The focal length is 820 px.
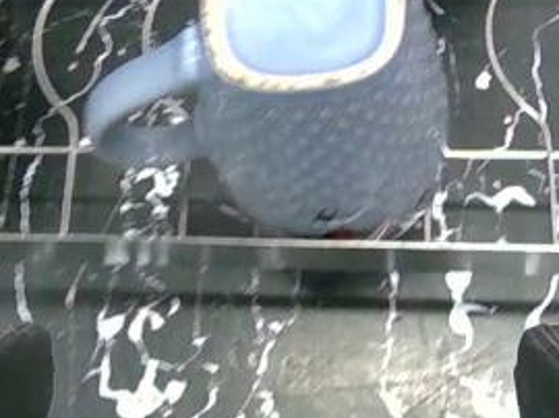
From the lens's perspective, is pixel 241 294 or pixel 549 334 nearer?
pixel 549 334

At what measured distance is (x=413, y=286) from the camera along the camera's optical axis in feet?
0.951

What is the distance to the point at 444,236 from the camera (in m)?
0.295

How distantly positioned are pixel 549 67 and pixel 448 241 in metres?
0.080

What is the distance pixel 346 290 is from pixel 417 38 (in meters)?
0.135

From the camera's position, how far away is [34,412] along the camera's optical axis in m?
0.140

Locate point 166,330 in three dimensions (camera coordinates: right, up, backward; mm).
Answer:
(-41, -44, -298)

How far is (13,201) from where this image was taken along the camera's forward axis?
1.052 ft

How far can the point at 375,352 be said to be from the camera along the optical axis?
28.5 centimetres

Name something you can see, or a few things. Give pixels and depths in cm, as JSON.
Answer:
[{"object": "grey-blue mug", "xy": [317, 75], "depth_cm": 16.7}]

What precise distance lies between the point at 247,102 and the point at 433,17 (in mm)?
170

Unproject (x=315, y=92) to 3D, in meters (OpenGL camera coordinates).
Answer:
(0.008, 0.024, -0.168)

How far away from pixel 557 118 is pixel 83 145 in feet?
0.597

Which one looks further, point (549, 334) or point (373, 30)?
point (373, 30)

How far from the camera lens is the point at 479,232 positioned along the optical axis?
0.293 m

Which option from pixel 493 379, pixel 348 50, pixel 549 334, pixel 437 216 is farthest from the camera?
pixel 437 216

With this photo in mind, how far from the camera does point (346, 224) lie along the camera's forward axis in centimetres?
21.8

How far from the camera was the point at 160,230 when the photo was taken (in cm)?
31.0
